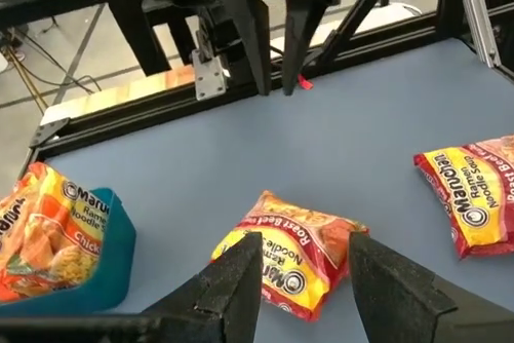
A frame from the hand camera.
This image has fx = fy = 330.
Operator: Which of the packet at (306, 234) and the blue bin at (89, 298) has the smaller distance to the fingertips?
Robot: Pretty sure it's the packet.
